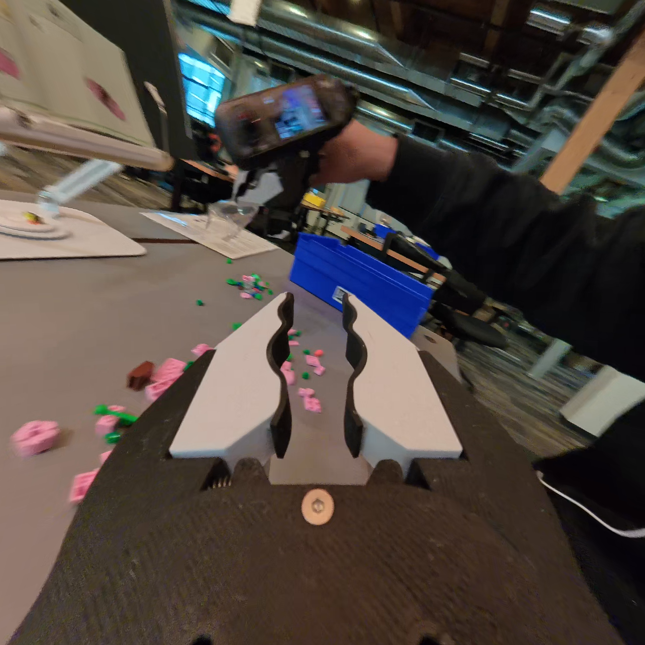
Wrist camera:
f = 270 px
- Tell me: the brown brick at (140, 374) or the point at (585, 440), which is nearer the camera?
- the brown brick at (140, 374)
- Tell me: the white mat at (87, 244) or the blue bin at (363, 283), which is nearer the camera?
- the white mat
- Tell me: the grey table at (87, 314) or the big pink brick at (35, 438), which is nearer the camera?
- the big pink brick
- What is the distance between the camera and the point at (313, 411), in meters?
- The point at (313, 411) sits about 0.276 m away.
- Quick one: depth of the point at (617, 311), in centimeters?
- 26.4 cm.
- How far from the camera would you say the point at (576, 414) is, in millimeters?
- Looks like 2511 mm.
